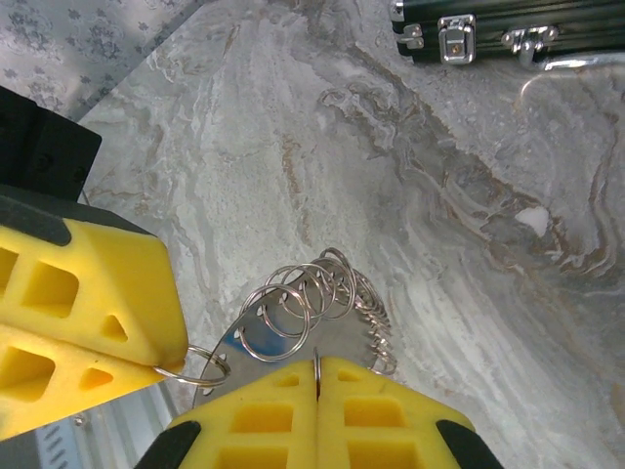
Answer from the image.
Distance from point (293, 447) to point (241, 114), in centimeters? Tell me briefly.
~39.5 cm
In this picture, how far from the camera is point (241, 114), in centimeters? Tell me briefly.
Looks like 41.0 cm.
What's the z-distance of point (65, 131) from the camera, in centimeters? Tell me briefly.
Approximately 12.9 cm.
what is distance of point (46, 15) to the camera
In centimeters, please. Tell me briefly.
The camera is 48.2 cm from point (46, 15).
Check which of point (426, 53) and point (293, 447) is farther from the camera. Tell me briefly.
Point (426, 53) is further.
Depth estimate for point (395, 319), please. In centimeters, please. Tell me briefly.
Somewhere near 26.4 cm.
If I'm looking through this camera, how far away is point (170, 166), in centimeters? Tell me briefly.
Around 42.2 cm.
